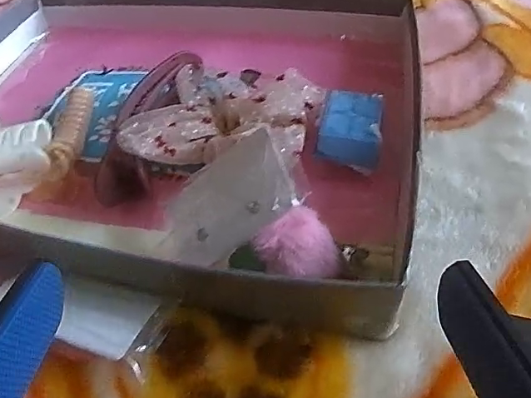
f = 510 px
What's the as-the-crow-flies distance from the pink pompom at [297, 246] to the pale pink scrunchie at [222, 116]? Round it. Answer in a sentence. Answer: My estimate is 10cm.
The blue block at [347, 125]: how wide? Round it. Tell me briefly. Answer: About 3cm across.
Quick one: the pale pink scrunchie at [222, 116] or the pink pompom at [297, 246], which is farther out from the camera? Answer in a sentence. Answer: The pale pink scrunchie lies farther out.
